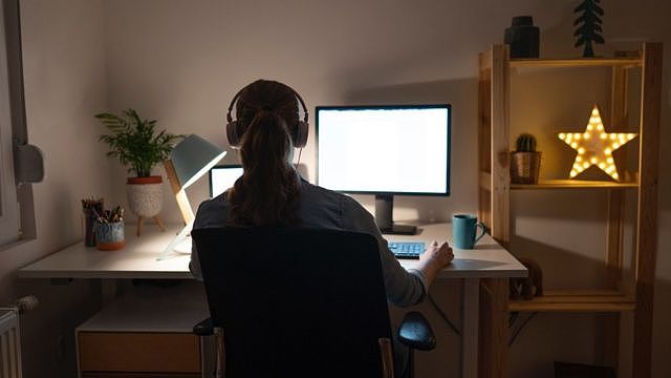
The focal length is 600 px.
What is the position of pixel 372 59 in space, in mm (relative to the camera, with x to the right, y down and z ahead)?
(151, -525, 2441)

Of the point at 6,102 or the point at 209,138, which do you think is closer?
the point at 6,102

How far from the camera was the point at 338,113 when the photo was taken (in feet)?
7.51

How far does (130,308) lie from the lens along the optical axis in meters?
2.05

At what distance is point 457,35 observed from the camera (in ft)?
7.89

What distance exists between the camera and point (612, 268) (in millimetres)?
2445

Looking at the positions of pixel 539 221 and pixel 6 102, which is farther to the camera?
pixel 539 221

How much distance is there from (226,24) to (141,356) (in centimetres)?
135

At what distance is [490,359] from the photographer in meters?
2.25

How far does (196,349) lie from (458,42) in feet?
4.99

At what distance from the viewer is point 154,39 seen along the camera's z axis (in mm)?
2492

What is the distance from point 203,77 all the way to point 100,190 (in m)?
0.63

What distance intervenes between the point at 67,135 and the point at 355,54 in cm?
115

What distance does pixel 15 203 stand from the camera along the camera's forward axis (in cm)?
192

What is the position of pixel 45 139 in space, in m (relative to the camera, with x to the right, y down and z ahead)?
(-0.99, -0.17, 2.06)

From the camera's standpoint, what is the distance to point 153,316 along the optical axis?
6.48 ft

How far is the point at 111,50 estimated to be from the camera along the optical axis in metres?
2.51

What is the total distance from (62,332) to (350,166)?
4.00 feet

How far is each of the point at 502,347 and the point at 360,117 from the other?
97 centimetres

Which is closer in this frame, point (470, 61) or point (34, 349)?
point (34, 349)

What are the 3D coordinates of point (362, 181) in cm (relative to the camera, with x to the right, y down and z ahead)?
(10, -3, 231)
